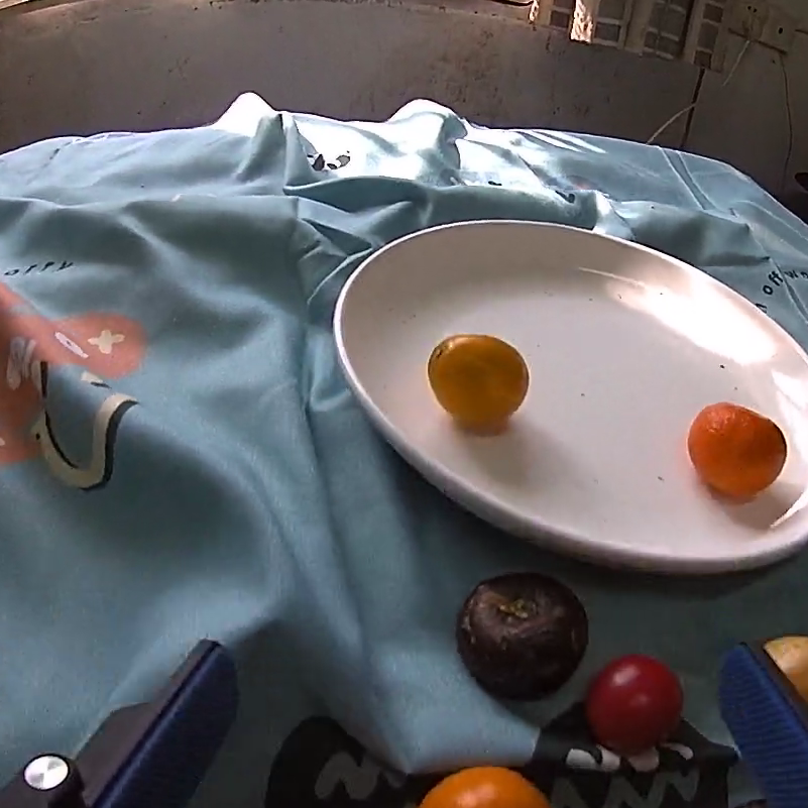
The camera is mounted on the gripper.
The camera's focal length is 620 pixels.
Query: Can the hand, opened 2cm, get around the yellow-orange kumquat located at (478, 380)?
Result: No.
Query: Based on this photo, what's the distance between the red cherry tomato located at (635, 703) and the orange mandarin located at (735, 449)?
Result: They're about 12.2cm apart.
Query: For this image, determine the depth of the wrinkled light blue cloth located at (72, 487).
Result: The wrinkled light blue cloth located at (72, 487) sits about 20.4cm away.
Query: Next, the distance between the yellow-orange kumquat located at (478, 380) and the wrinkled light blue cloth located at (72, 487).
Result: Close to 16.8cm.
